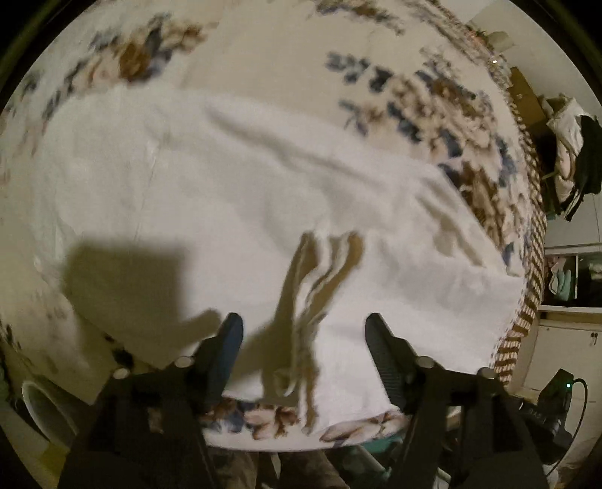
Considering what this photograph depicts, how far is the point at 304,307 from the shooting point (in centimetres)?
14.6

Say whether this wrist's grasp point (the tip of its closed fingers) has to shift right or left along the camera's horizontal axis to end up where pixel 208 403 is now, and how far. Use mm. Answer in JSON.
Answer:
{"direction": "left", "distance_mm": 33}

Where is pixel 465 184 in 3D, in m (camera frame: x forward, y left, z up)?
(0.218, -0.194, 0.084)

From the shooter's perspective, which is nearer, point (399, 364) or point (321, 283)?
point (399, 364)

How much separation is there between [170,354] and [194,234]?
88 millimetres

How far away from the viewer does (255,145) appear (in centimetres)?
14.0

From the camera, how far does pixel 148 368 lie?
0.141 metres

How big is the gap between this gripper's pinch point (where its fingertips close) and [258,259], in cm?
5.0

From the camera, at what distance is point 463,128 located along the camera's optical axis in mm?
233

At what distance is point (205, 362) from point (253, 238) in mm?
96

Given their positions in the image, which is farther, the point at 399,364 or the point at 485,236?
the point at 485,236

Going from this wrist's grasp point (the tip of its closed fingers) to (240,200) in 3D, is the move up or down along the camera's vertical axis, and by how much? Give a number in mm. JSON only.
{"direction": "up", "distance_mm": 71}

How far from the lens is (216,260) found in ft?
0.485

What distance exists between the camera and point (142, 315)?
128mm

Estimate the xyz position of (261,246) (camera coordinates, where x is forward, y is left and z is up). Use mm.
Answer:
(156, 29, 6)

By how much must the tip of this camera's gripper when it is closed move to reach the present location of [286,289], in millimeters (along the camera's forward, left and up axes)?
(26, 12, 11)

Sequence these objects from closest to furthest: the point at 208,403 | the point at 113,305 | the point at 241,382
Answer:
the point at 208,403 < the point at 113,305 < the point at 241,382

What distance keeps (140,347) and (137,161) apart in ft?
0.442

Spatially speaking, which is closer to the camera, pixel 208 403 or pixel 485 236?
pixel 208 403

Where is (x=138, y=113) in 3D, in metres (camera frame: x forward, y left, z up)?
(0.115, 0.124, 0.105)

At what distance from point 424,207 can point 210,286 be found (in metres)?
0.186

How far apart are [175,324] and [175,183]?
0.313ft

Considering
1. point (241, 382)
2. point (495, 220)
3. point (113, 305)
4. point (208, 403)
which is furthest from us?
point (495, 220)

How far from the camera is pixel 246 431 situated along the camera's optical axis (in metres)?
0.168

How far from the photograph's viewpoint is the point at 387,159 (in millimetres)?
174

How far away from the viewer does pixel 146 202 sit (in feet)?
0.420

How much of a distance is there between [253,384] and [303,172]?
0.162 m
